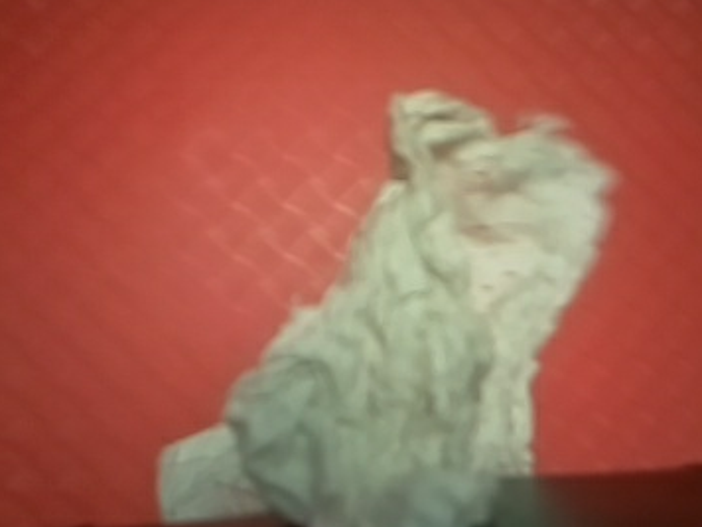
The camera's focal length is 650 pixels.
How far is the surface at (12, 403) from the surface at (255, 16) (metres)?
approximately 0.107 metres
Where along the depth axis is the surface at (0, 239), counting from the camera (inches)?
approximately 6.0 inches
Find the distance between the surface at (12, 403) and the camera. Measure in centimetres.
approximately 14.7 centimetres
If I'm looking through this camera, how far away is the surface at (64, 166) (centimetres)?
approximately 15.7 centimetres
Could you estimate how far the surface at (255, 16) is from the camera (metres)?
approximately 0.165 metres
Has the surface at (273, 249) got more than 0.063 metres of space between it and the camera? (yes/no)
yes
